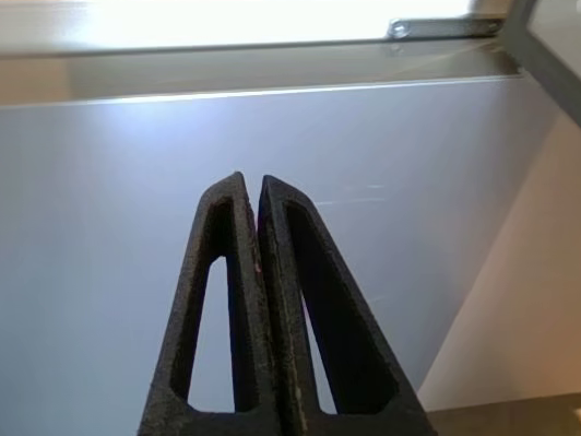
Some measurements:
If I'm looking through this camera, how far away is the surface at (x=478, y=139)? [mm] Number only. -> 633
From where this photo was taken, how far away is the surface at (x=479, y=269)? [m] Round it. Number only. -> 0.78
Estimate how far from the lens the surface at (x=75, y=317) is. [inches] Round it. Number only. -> 26
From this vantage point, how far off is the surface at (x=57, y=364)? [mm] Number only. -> 698
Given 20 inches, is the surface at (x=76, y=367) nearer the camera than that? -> no
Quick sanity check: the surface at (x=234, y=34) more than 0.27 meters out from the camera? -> yes
